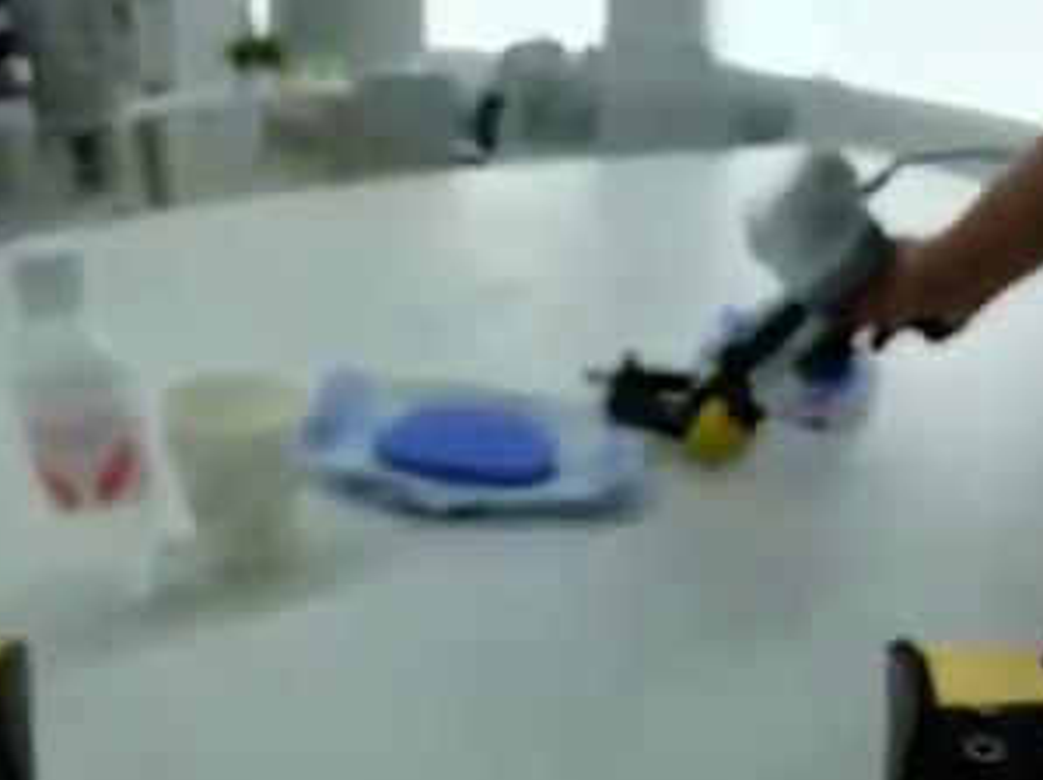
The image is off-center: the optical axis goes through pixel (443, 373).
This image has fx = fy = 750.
- In the camera's frame, with x right, y up, z backward, what is the (x, y, z) position of the blue tissue pack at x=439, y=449 in millimeters?
= [-4, -62, -439]
- xyz of the white paper cup relative to the camera, in millimeters, axes x right, y up, z backward.
= [-101, -36, -336]
